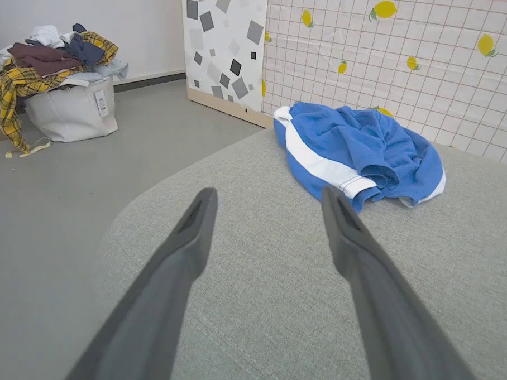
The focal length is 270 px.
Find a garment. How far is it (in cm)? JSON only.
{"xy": [360, 150], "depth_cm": 31.8}
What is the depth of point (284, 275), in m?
0.241
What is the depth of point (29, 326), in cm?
54.8
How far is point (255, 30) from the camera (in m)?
1.151
